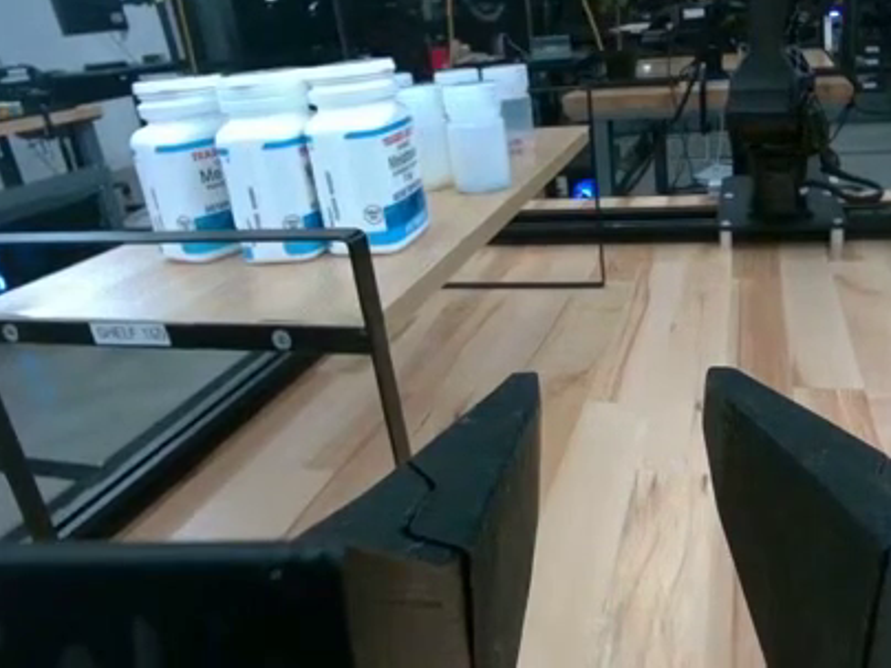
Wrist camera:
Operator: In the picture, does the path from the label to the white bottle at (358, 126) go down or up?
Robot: up
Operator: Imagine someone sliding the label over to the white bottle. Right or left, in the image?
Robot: right
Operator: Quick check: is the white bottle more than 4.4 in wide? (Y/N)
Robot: N
